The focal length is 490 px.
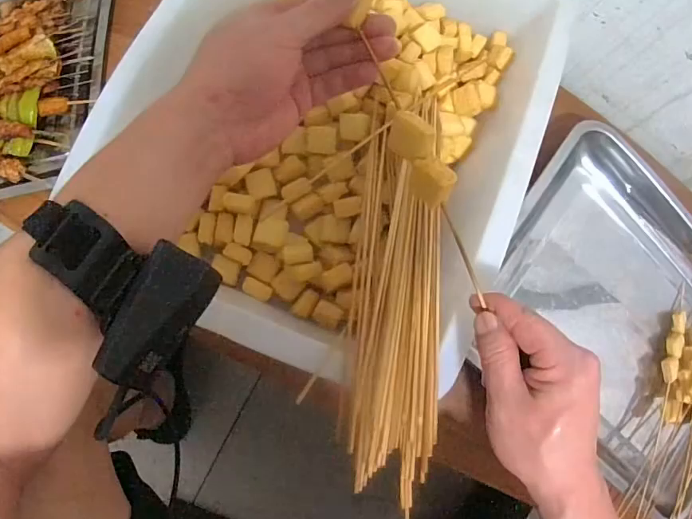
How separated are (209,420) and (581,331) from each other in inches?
21.46

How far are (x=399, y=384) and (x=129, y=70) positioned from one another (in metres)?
0.308

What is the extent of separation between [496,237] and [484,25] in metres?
0.271

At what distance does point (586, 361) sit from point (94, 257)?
0.860ft

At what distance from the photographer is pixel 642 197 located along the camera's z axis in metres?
0.480

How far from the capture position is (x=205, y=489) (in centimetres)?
67.9

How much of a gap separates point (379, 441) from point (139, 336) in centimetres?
16.6

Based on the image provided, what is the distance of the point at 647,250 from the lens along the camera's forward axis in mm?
492

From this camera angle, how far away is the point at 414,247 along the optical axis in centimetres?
36.2

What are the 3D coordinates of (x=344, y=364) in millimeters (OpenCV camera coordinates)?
(-1, 69, 318)

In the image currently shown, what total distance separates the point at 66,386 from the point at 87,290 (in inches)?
1.92

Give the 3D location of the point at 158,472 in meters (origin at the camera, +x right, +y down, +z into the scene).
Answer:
(-0.299, 0.326, 0.678)

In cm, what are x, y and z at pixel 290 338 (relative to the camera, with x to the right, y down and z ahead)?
(-3.7, 5.1, 31.8)

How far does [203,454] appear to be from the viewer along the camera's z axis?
0.689m

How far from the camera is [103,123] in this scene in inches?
12.70

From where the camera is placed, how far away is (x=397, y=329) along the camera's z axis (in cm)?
33.2

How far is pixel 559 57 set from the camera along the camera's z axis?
376 millimetres

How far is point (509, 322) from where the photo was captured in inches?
10.96
